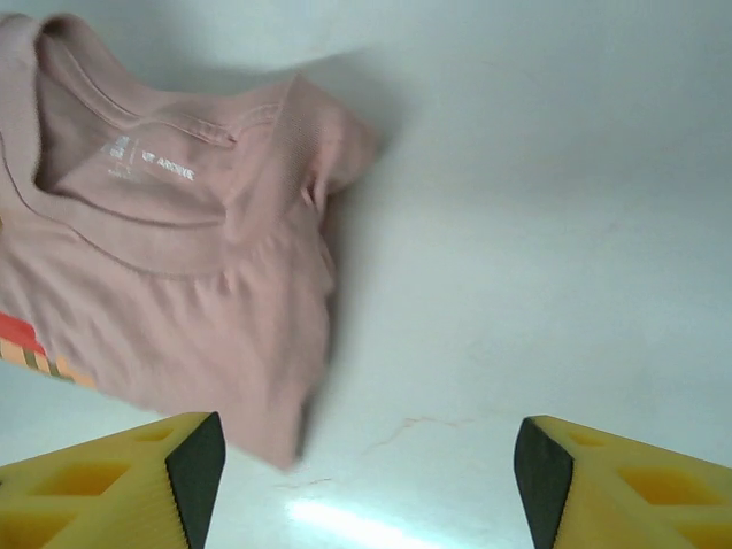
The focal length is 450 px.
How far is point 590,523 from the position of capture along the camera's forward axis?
0.066 meters

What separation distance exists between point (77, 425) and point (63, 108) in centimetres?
20.3

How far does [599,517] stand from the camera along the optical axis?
6.4cm

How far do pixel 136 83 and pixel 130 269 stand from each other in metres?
0.097

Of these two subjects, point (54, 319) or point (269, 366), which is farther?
point (54, 319)

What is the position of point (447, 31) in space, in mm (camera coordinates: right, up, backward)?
(37, 110, -203)

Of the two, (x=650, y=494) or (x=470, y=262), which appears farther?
(x=470, y=262)

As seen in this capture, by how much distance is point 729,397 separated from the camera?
5.97 inches

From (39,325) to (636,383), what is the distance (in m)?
0.271

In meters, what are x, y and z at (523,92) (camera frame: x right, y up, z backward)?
(0.065, 0.076, -0.187)

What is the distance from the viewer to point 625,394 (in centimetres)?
16.5

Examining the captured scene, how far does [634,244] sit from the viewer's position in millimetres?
166

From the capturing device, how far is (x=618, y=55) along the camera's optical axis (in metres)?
0.172

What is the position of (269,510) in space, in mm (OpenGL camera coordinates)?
(-49, -120, -228)

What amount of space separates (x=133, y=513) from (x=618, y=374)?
163mm

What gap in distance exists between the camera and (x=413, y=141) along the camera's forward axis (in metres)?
0.207

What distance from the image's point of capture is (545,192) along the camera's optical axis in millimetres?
181

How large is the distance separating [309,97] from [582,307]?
13.9cm

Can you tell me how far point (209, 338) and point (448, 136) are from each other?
14.0cm

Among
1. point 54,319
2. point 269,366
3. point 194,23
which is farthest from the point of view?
point 194,23

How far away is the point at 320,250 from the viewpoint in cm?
20.3

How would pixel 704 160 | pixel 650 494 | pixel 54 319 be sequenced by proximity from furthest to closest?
pixel 54 319 > pixel 704 160 > pixel 650 494

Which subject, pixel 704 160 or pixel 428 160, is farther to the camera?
pixel 428 160
